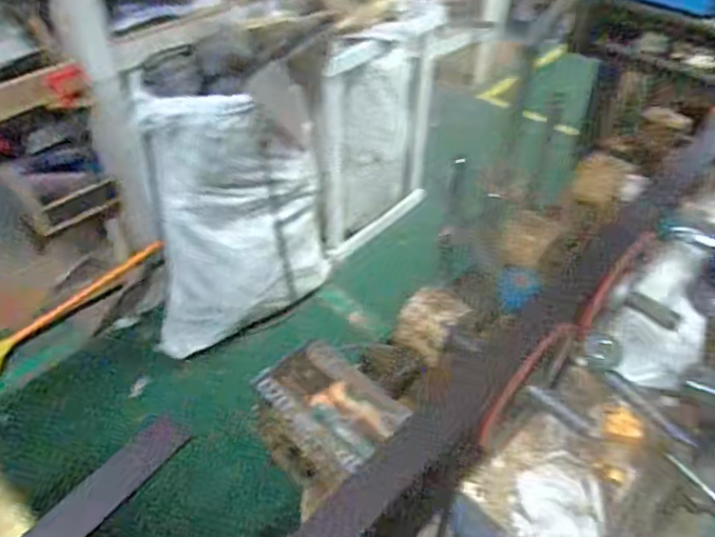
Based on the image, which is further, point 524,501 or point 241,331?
point 241,331

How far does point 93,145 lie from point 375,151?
3.080 feet

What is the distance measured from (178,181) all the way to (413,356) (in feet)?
3.28

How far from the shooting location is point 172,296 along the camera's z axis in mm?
1848

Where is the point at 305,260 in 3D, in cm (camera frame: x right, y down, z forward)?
(-17.4, -2.7, 202.0)

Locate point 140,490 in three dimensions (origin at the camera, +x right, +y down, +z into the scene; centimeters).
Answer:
(-25.2, 25.8, 70.1)

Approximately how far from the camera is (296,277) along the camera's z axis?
200.9cm

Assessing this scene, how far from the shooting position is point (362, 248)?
2327 millimetres

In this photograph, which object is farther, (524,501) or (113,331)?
(113,331)

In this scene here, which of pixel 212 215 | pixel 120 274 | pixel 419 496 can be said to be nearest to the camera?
pixel 419 496

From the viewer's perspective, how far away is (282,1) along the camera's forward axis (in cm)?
195.8

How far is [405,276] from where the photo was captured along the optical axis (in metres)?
2.38

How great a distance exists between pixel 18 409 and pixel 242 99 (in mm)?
1118

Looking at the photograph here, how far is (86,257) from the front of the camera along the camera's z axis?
2167 millimetres

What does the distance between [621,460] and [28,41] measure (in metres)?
1.78

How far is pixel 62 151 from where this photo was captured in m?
1.93

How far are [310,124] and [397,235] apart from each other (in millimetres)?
734

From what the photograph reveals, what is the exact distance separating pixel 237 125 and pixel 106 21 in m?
0.55

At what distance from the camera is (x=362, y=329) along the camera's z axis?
2230mm

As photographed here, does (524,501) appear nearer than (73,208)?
Yes

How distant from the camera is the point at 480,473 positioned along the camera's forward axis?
0.90 meters

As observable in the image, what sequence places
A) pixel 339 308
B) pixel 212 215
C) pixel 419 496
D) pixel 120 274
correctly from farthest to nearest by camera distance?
pixel 339 308 > pixel 120 274 > pixel 212 215 > pixel 419 496

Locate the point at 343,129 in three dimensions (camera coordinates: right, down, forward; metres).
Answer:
(-0.044, -0.445, 1.927)
